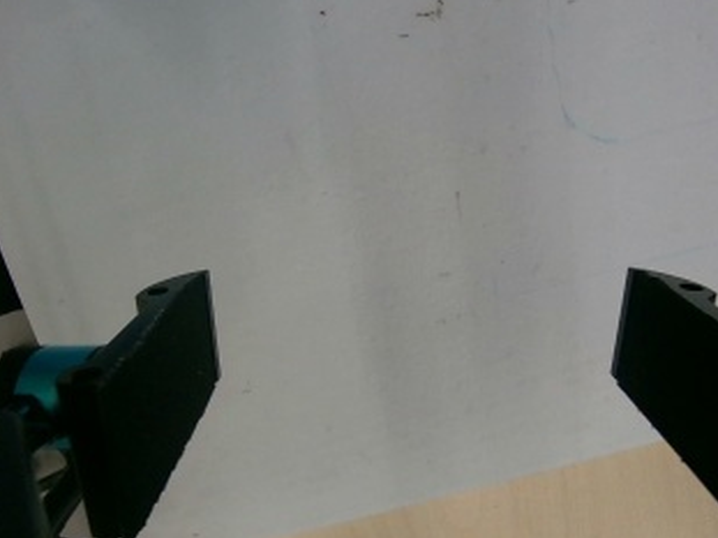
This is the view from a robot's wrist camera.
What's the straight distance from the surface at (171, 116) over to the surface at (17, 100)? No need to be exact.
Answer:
Around 3 in
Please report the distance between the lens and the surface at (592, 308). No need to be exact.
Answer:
Around 11 in
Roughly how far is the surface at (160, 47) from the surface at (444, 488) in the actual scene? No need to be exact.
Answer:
Around 12 in
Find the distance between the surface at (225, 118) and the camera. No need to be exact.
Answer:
Around 10 in
